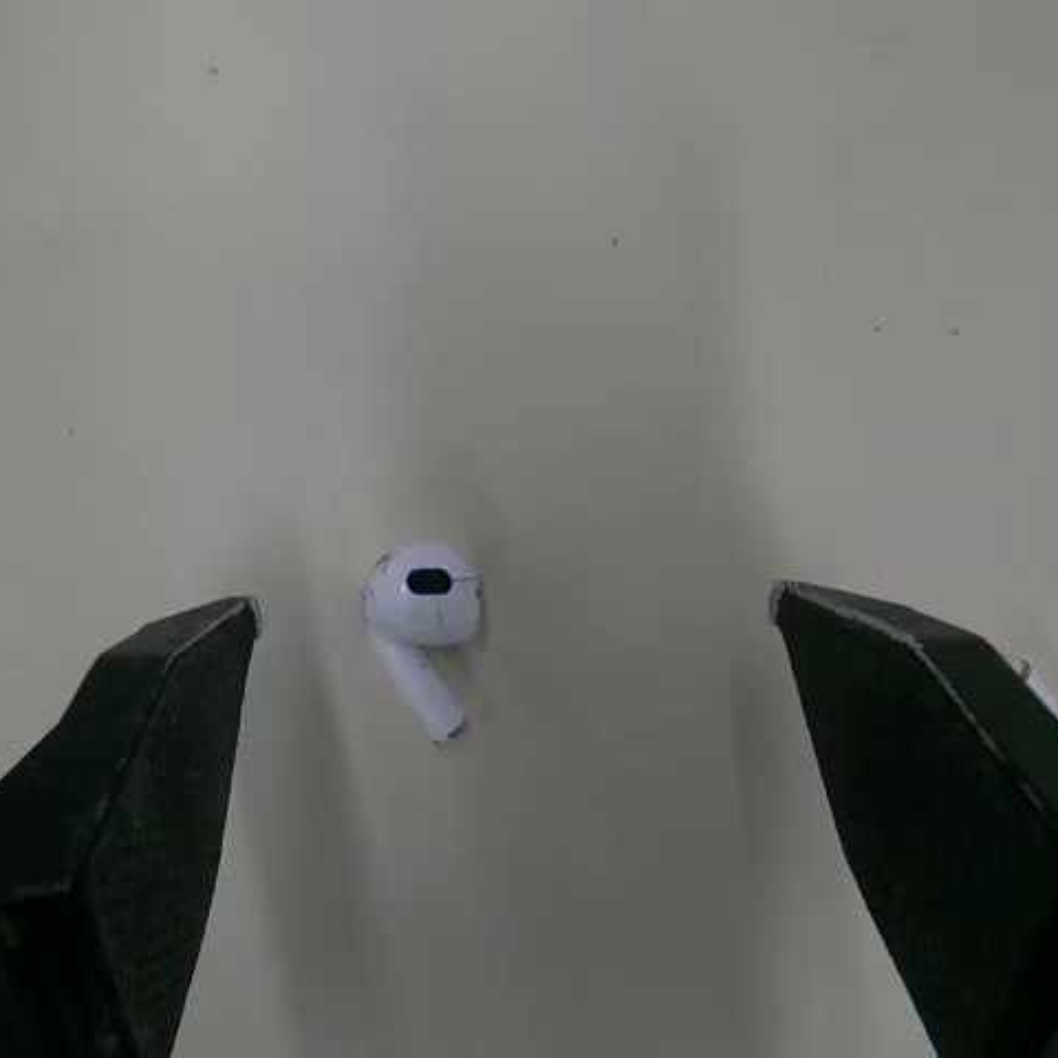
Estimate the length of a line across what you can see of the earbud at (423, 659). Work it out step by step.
Actual span: about 2.7 cm
Opposite edges: (423, 545), (423, 724)
Span in the image = 724 - 545 = 179 px
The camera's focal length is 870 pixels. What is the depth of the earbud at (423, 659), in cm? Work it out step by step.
Depth = focal length * actual span / span in the image = 870 * 2.7 / 179 = 13.1 cm
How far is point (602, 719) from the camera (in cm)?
13.1
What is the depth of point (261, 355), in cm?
12.0
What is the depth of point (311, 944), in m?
0.135
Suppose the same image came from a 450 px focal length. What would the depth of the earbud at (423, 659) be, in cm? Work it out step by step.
Depth = focal length * actual span / span in the image = 450 * 2.7 / 179 = 6.8 cm
